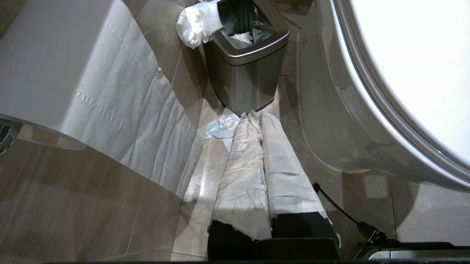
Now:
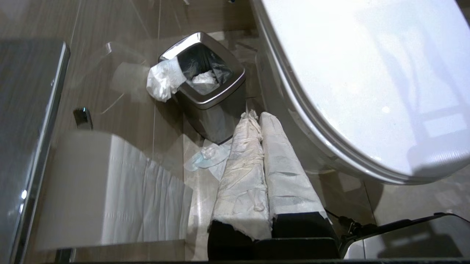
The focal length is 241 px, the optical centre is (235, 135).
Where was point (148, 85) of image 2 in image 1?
[179, 23]
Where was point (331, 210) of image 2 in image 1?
[349, 214]
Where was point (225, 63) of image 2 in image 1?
[268, 21]
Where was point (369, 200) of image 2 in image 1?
[394, 213]
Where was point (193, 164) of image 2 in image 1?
[207, 132]
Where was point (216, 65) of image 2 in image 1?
[257, 23]
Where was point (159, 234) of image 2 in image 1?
[153, 172]
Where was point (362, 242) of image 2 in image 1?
[388, 253]
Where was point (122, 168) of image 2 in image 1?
[120, 47]
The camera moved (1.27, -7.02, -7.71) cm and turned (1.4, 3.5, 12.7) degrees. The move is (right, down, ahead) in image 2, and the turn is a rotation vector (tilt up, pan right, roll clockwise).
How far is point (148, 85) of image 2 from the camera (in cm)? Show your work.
Same point in image 1: (179, 23)
Lens distortion: small
Without the rotation = (179, 23) rotated by (-1.4, -3.5, -12.7) degrees = (141, 45)
Disparity in y = 45 − 85 = -40 px
Pixels from centre = 45 − 135 = -90 px
Depth = (focal length × move down − pixels from centre × move ahead) ÷ disparity = (241 × (-7.02) − (-90) × (-7.71)) ÷ (-40) = (-1691.82 − 693.9) ÷ (-40) = -2385.72 ÷ (-40) = 59.6 cm
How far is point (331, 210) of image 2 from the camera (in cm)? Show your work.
Same point in image 1: (349, 214)
Lens distortion: small
Without the rotation = (349, 214) rotated by (-1.4, -3.5, -12.7) degrees = (347, 193)
Disparity in y = 193 − 210 = -17 px
Pixels from centre = 193 − 135 = 58 px
Depth = (focal length × move down − pixels from centre × move ahead) ÷ disparity = (241 × (-7.02) − 58 × (-7.71)) ÷ (-17) = (-1691.82 − (-447.18)) ÷ (-17) = -1244.64 ÷ (-17) = 73.2 cm
